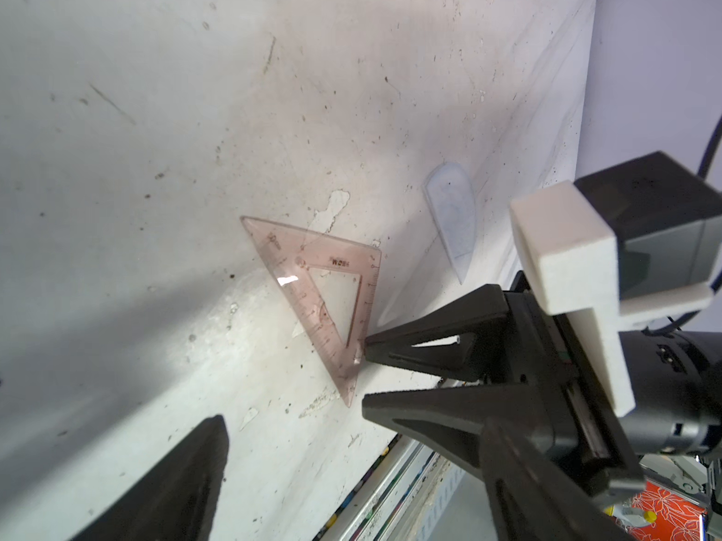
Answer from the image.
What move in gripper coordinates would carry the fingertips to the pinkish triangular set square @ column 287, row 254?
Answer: Left by 3.1cm, up by 2.9cm, forward by 6.0cm
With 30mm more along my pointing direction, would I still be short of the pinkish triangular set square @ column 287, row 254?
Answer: Yes
